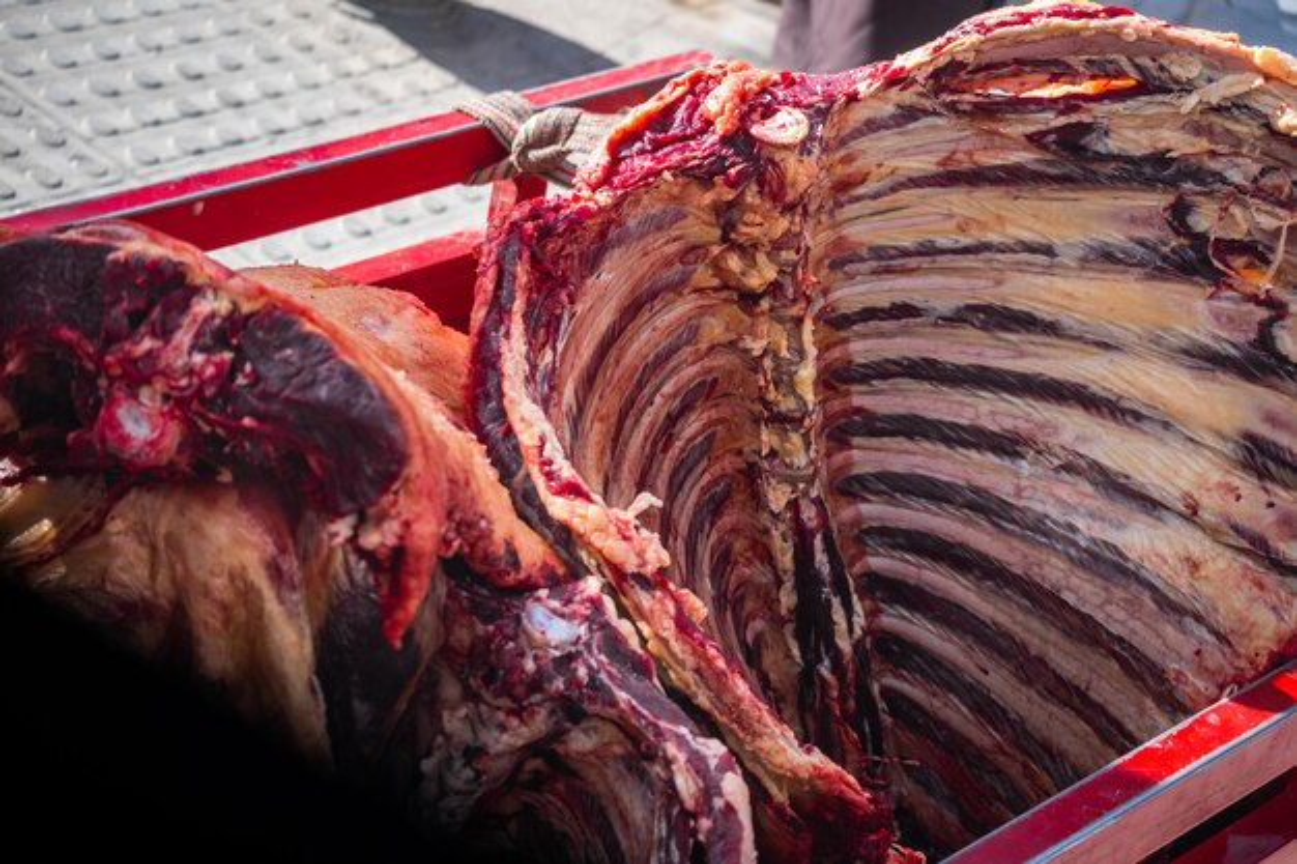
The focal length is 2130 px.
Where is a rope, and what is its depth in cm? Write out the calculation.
Position in the image: (535, 137)
Endpoints: (456, 108), (599, 141)
Apparent size = sqrt((599 - 456)^2 + (141 - 108)^2) = 147 px
Physical size: about 14.0 cm
Depth = focal length * physical size / apparent size = 2130 * 14.0 / 147 = 202.9 cm
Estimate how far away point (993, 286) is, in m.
1.87
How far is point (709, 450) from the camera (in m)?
1.85
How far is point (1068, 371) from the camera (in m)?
1.86
